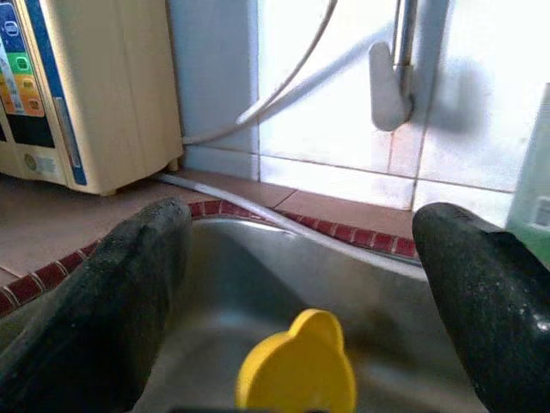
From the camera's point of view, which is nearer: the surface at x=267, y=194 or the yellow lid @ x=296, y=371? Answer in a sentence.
Comparing the surface at x=267, y=194 and the yellow lid @ x=296, y=371, the smaller distance from the camera belongs to the yellow lid @ x=296, y=371.
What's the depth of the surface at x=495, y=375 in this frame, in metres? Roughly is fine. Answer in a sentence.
The distance between the lens and the surface at x=495, y=375 is 0.07 metres.
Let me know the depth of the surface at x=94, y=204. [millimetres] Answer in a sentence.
The camera sees the surface at x=94, y=204 at a depth of 385 millimetres.
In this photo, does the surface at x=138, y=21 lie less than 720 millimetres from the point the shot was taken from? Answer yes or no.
Yes.
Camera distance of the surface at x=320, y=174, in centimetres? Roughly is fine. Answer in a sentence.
The distance between the lens and the surface at x=320, y=174 is 40 centimetres.
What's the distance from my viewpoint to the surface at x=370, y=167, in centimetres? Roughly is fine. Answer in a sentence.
The surface at x=370, y=167 appears at a camera distance of 37 centimetres.
